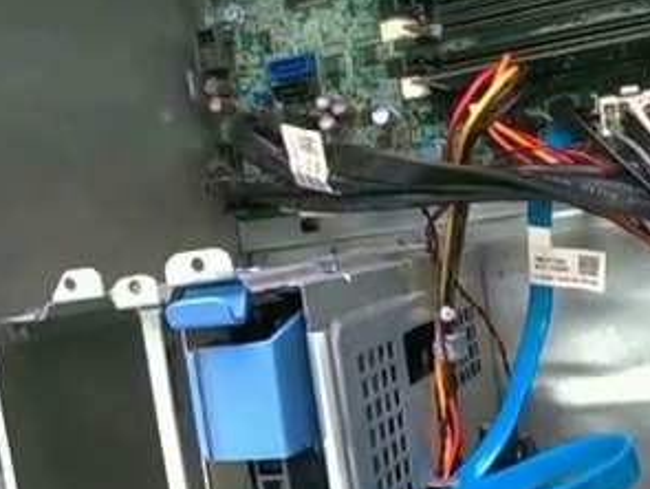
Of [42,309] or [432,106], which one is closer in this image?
[42,309]

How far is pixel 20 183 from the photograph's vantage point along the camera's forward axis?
23.8cm

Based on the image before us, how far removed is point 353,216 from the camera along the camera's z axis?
0.342m

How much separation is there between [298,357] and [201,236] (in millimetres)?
143

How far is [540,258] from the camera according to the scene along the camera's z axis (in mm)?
262

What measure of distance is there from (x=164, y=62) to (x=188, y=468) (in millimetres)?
170

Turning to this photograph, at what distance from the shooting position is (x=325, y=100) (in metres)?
0.324

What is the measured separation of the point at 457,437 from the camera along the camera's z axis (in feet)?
0.852

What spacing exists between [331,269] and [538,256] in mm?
76

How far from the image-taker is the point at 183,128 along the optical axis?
1.087 feet

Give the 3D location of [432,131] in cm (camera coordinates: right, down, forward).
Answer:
(3.9, -4.0, 31.4)

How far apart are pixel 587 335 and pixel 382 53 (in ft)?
0.415

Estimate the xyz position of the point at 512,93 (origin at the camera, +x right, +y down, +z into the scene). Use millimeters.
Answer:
(52, -41, 241)

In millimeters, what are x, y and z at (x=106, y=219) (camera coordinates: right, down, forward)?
(-66, -7, 277)

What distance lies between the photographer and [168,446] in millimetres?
206

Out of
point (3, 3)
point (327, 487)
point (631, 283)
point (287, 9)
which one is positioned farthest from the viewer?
point (287, 9)

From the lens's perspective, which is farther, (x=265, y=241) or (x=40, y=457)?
(x=265, y=241)

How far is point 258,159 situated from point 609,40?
0.111 meters

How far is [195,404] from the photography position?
197mm

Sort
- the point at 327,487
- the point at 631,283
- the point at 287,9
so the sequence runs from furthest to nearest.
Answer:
1. the point at 287,9
2. the point at 631,283
3. the point at 327,487

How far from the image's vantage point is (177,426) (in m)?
0.205

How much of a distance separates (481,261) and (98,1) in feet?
0.519
